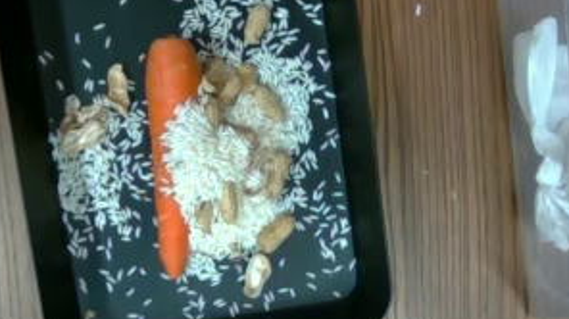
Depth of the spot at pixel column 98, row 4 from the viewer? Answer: ~35.2 cm
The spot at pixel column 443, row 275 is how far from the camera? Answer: ~38.0 cm
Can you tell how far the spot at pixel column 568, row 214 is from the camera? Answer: ~34.2 cm
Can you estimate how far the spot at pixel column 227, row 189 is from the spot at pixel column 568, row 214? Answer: ~18.1 cm
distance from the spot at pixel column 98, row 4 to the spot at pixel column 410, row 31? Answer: ~17.9 cm
